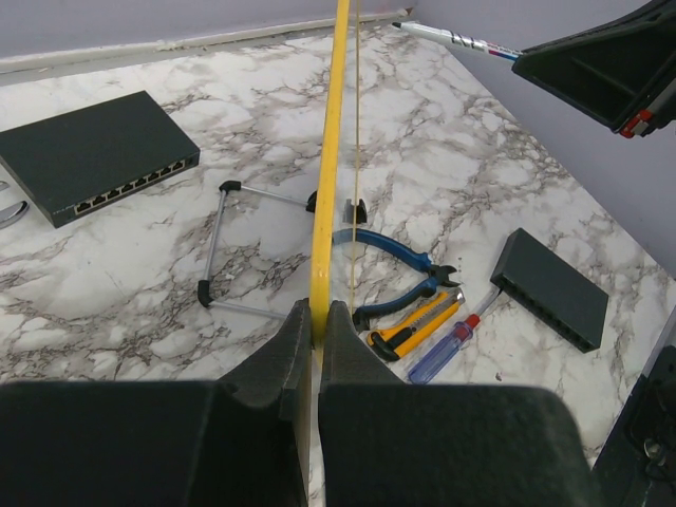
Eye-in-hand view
### Suppose a toy car drives from the marker at (x=454, y=41) straight to the photo's right side. Does it have to cross the middle of the photo?
No

### If the screwdriver at (x=442, y=353) were pushed directly away from the centre of the photo, which way would it move in the image, left or right?
Right

### In a depth visualization where nearer surfaces are drawn brighter, which would appear brighter, the screwdriver at (x=442, y=353) or the marker at (x=454, y=41)?
The marker

### Moving the marker at (x=454, y=41) away from the photo's centre by pulling: which side is the puller on, left or right?
Right

### If you ran a tape measure from the lens to each object, which of the marker at (x=454, y=41) or the screwdriver at (x=442, y=353) would give the larger reading?
The screwdriver

